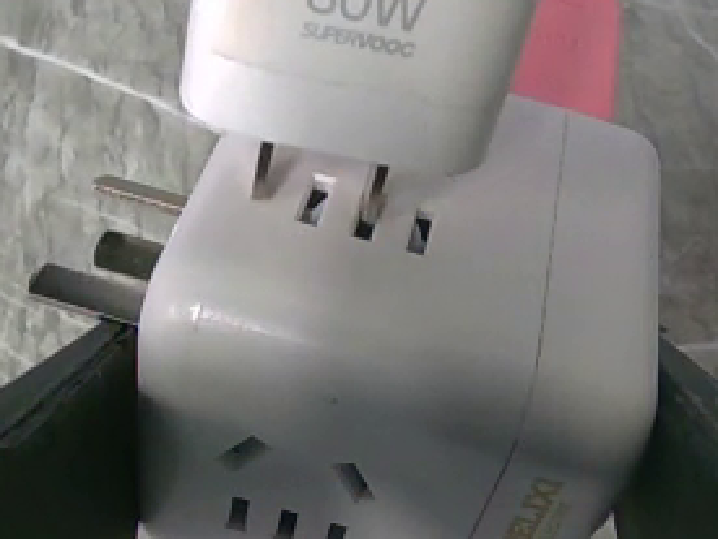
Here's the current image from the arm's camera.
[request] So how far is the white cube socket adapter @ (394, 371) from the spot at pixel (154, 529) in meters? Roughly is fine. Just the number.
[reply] 0.05
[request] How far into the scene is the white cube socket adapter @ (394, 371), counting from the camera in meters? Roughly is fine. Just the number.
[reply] 0.11
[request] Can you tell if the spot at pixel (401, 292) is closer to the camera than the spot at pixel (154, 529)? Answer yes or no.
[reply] Yes
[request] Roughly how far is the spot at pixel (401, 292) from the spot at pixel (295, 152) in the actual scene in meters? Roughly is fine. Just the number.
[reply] 0.02
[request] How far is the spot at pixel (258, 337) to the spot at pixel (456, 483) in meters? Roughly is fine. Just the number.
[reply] 0.03
